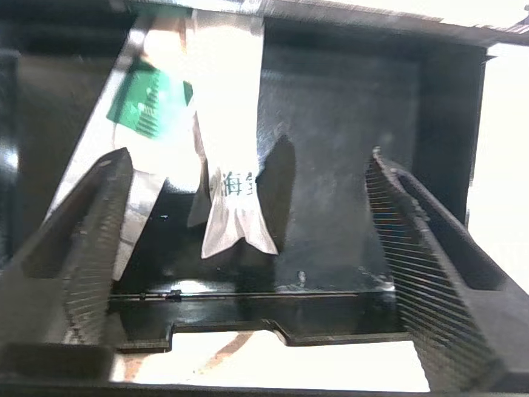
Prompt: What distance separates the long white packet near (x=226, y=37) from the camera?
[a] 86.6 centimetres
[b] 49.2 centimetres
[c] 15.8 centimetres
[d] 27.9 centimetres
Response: [c]

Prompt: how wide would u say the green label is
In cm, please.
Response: 2.7 centimetres

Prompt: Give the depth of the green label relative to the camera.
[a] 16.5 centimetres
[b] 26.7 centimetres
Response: [a]

